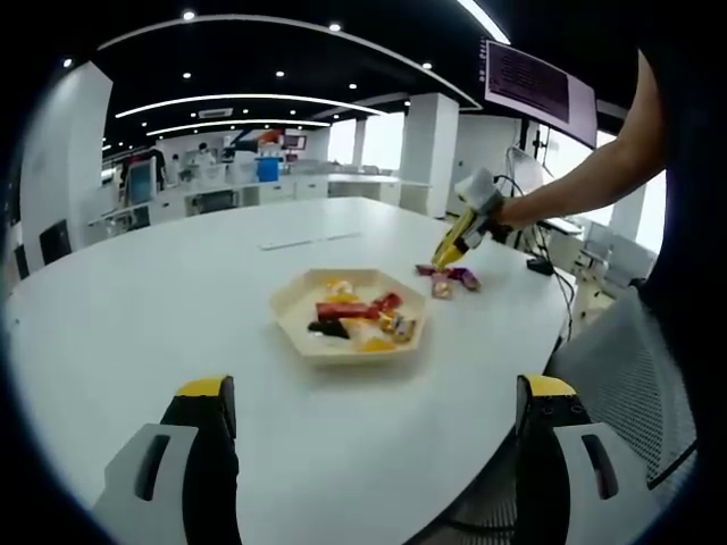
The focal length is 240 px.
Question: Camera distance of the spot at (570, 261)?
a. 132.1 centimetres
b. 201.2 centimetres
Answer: b.

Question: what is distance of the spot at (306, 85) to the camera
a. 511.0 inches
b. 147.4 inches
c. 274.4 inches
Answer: b.

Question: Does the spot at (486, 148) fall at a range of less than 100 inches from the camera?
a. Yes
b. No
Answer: b.

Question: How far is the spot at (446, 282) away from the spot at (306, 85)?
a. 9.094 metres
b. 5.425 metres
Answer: b.

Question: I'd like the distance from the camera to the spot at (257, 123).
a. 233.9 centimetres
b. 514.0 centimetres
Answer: b.

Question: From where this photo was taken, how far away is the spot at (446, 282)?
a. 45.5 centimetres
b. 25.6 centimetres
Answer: a.

